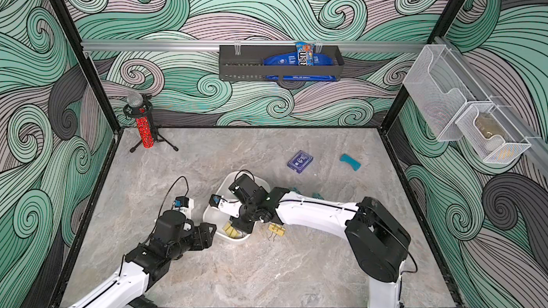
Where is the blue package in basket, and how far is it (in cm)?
(305, 55), 91.8 cm
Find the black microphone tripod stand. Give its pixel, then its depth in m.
(144, 111), 0.955 m
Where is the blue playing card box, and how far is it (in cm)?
(298, 162), 109.0 cm
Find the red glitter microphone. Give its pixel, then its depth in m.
(146, 136), 1.047 m
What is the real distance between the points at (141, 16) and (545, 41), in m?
1.046
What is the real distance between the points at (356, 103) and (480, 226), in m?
0.598
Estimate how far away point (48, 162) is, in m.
0.842
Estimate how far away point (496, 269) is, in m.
0.748
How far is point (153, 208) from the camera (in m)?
0.988
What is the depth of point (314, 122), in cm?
126.7
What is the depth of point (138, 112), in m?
0.961
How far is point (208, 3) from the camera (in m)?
0.891
